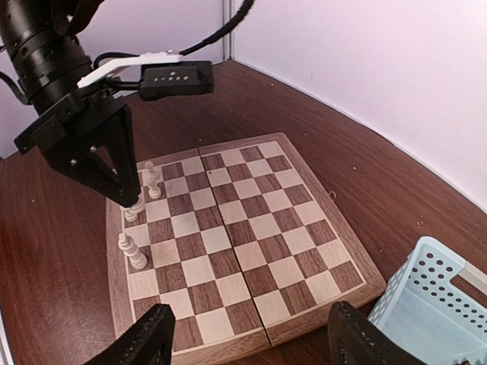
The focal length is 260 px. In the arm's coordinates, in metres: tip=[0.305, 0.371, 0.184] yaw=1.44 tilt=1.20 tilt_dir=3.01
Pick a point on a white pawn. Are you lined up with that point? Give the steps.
White pawn: at (127, 245)
Spot straight below the gripper: (248, 357)
Gap right in the image ≈ -0.113 m
Gap up in the image ≈ 0.086 m
Image right, in the arm's axes = (cos(yaw), sin(yaw)) = (cos(1.44), sin(1.44)) = (0.130, 0.991)
Image up, in the arm's axes = (-sin(yaw), cos(yaw)) = (-0.991, 0.130)
Move = gap right × image right + gap up × image up = -0.113 × (0.130, 0.991) + 0.086 × (-0.991, 0.130) = (-0.100, -0.101) m
Target = tip + move = (0.305, 0.371) + (-0.100, -0.101) = (0.205, 0.270) m
Length of the move = √((-0.100)² + (-0.101)²) = 0.142 m
Lined up (within 0.02 m)? 0.142 ≥ 0.02, so no
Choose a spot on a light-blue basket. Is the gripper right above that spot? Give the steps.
Light-blue basket: at (428, 317)
Spot straight below the gripper: (248, 357)
Gap right in the image ≈ 0.219 m
Gap up in the image ≈ 0.019 m
Image right, in the arm's axes = (cos(yaw), sin(yaw)) = (cos(1.44), sin(1.44)) = (0.130, 0.991)
Image up, in the arm's axes = (-sin(yaw), cos(yaw)) = (-0.991, 0.130)
Move = gap right × image right + gap up × image up = 0.219 × (0.130, 0.991) + 0.019 × (-0.991, 0.130) = (0.010, 0.219) m
Target = tip + move = (0.305, 0.371) + (0.010, 0.219) = (0.315, 0.590) m
Length of the move = √(0.010² + 0.219²) = 0.219 m
Lined up (within 0.02 m)? 0.219 ≥ 0.02, so no
